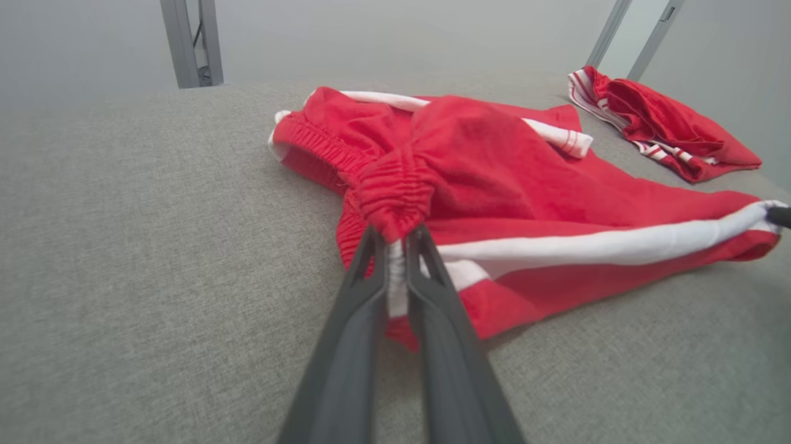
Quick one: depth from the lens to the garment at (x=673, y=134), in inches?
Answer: 13.9 inches
